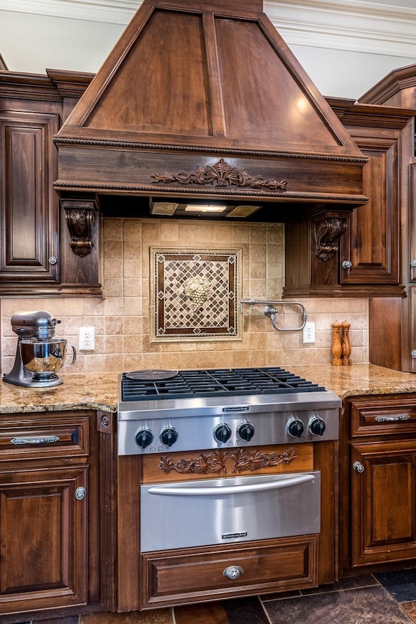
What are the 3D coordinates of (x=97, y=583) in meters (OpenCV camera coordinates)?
(-0.46, 1.13, 1.72)

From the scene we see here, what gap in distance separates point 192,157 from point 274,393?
110 centimetres

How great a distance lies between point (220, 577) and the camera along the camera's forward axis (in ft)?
5.69

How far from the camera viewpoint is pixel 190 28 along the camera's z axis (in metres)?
1.91

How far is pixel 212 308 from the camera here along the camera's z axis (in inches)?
96.0

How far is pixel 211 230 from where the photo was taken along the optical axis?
2.42 meters

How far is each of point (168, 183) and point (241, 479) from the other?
4.27 ft

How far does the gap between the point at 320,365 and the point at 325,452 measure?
0.80 meters

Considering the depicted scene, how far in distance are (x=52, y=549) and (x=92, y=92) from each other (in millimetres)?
1920

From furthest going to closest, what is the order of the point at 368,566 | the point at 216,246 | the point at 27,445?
the point at 216,246
the point at 368,566
the point at 27,445

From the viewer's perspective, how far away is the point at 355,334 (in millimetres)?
2641

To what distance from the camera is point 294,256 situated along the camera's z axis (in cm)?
241

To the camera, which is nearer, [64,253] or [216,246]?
[64,253]

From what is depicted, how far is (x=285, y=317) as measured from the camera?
100 inches

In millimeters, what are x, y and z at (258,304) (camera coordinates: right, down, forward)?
(308, -44, 2505)

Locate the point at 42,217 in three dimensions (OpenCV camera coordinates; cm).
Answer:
(-81, -46, 196)

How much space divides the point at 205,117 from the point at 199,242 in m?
0.75

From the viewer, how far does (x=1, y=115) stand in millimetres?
1904

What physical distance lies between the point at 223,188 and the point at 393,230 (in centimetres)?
110

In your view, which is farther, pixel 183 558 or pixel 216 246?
pixel 216 246

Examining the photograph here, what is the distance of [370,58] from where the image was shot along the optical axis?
271 cm

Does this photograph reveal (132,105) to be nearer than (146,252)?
Yes

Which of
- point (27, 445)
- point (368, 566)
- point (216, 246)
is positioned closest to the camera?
point (27, 445)
